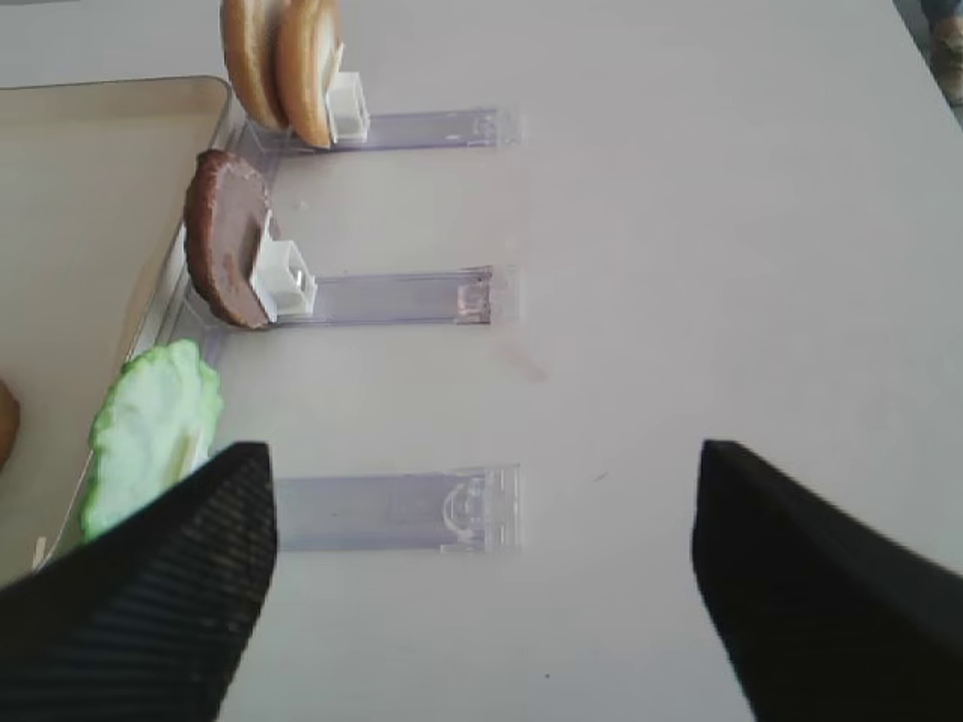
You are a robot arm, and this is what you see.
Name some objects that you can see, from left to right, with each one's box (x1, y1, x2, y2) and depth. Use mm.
1. beige tray: [0, 78, 230, 585], 501 mm
2. clear plastic rail: [158, 266, 518, 366], 414 mm
3. toy burger bun: [221, 0, 290, 129], 420 mm
4. clear plastic rail: [235, 107, 522, 184], 502 mm
5. toy burger bun: [275, 0, 342, 147], 428 mm
6. clear plastic rail: [275, 466, 521, 552], 338 mm

